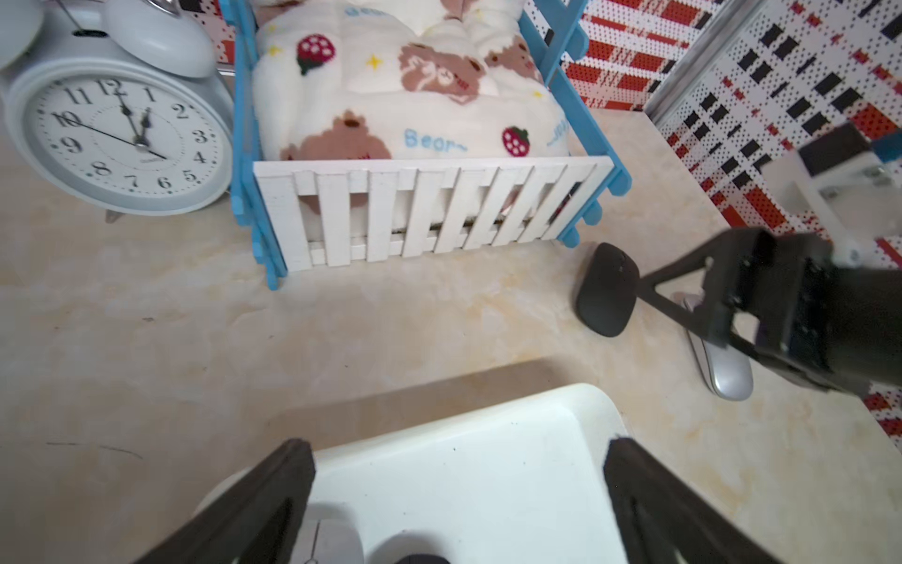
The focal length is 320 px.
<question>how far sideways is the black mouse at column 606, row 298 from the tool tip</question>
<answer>I need to move sideways to line up with the black mouse at column 606, row 298, and the move is 6.2 inches right.</answer>
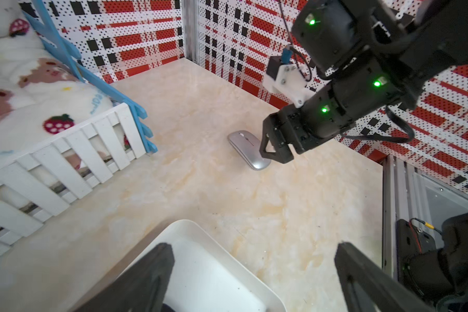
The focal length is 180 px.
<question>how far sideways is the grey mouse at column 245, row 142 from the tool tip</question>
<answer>I need to move sideways to line up with the grey mouse at column 245, row 142, and the move is 0.5 inches left.</answer>
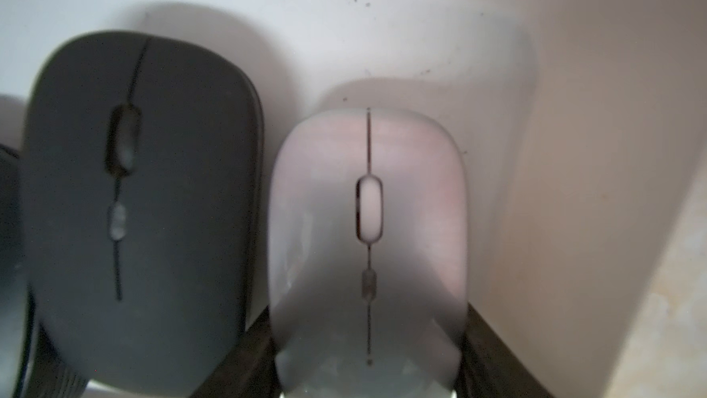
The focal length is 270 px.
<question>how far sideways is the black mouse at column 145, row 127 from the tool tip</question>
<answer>I need to move sideways to line up with the black mouse at column 145, row 127, and the move is 2.2 inches left.</answer>
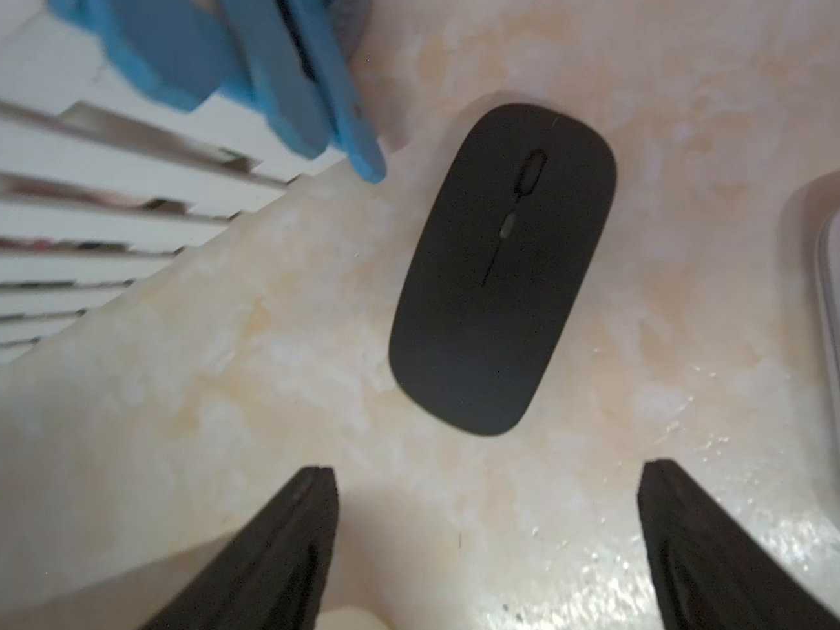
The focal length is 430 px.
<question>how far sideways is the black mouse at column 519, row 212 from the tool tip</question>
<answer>I need to move sideways to line up with the black mouse at column 519, row 212, and the move is 0.5 inches right.</answer>
